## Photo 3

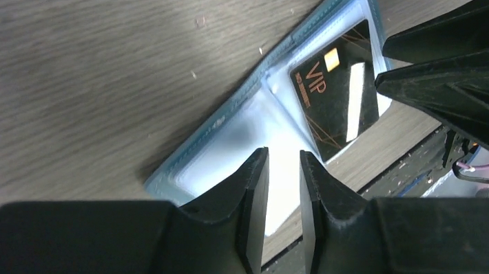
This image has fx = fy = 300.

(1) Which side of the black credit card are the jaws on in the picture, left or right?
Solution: left
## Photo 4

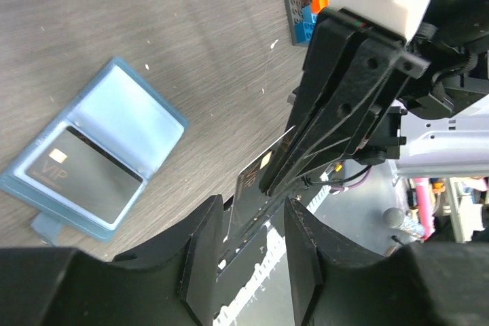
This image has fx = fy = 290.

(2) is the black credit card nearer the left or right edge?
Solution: left
